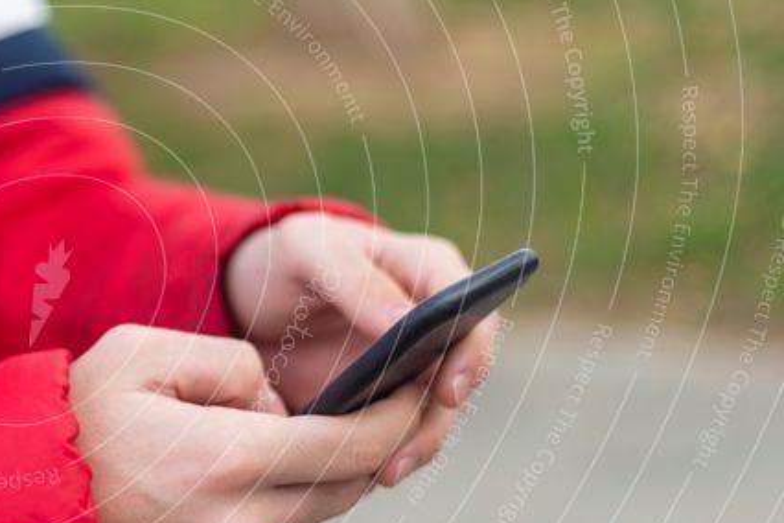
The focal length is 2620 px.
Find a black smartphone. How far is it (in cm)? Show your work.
Location: (424, 336)
Edge pixels: (300, 413), (536, 255)
Size in the image = √((536 - 300)² + (413 - 255)²) = 284 px
Physical size ≈ 14.6 cm
Depth = focal length · physical size / size in the image = 2620 · 14.6 / 284 = 134.7 cm
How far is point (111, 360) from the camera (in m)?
1.355
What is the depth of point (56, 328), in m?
1.632
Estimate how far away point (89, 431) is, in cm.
132.9
